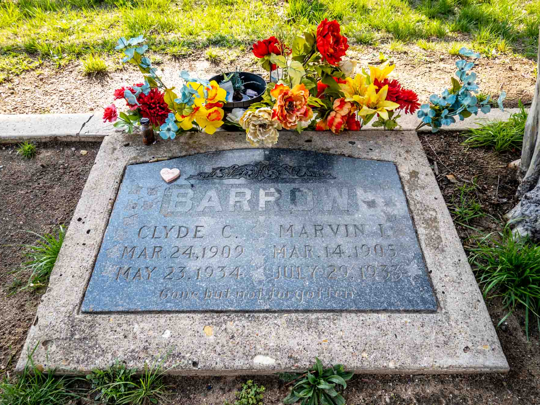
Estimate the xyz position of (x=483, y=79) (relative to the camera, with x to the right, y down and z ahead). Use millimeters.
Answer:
(1772, -1023, 3313)

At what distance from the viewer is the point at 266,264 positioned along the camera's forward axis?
1790 mm

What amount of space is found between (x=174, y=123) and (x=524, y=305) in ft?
6.50

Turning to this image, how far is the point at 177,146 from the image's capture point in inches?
92.2

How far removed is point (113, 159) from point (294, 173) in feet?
3.45

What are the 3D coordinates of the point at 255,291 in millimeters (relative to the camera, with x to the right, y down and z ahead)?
(-62, 383, 1712)

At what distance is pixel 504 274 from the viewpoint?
183 cm

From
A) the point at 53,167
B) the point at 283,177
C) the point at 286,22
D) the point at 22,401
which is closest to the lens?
the point at 22,401

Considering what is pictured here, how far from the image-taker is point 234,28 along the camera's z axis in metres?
4.08

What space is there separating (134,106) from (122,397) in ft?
5.09

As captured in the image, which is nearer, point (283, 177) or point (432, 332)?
point (432, 332)

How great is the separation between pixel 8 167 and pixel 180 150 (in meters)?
1.25

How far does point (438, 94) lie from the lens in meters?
3.18

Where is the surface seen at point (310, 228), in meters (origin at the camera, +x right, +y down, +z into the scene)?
(0.20, 0.13, 1.92)

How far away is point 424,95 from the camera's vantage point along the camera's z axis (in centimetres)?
318

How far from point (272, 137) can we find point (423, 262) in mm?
985

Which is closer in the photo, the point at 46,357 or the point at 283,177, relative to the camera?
the point at 46,357

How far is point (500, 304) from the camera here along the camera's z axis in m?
1.82

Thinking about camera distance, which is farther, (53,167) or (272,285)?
(53,167)

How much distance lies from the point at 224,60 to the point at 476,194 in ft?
8.17

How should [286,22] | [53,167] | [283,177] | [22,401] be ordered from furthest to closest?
1. [286,22]
2. [53,167]
3. [283,177]
4. [22,401]

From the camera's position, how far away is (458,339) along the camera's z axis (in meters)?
1.59

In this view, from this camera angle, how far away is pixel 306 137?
2.37 m
